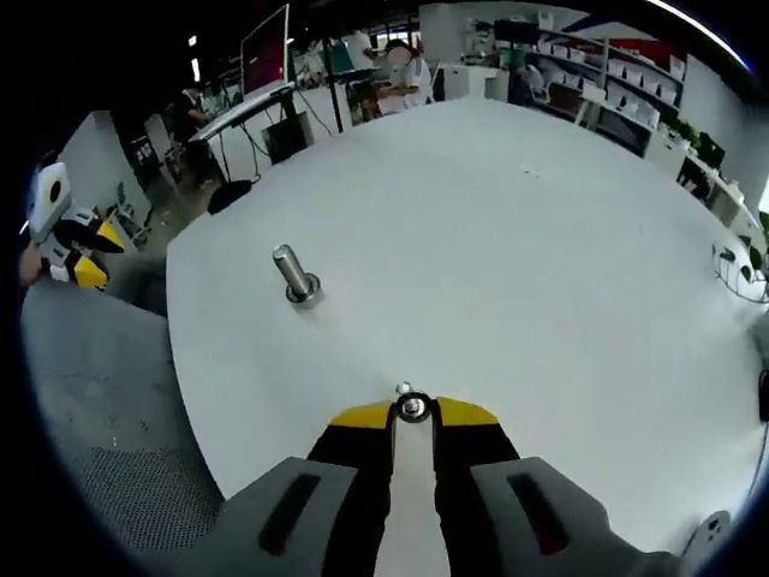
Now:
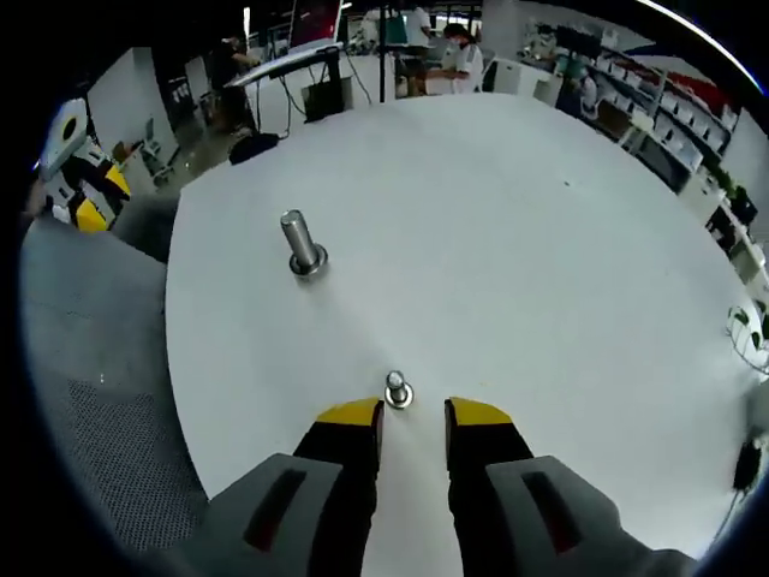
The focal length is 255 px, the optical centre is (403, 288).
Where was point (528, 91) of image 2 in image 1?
[478, 92]
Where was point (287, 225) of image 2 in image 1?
[280, 259]
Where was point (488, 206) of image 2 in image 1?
[459, 209]
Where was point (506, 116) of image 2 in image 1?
[462, 121]
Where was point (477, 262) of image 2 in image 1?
[458, 262]
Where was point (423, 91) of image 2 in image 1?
[378, 112]
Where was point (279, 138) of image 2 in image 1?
[252, 183]
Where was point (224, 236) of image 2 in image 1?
[218, 281]
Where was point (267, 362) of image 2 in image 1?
[281, 389]
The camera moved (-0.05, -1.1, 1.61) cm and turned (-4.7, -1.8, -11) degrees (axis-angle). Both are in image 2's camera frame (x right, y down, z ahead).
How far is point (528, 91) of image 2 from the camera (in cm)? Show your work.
In image 1: (478, 92)
Lens distortion: too large to triangulate
Depth by eye ≈ 227.8 cm
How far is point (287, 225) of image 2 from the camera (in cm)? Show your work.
In image 1: (280, 259)
Lens distortion: too large to triangulate
Depth by eye ≈ 17.6 cm
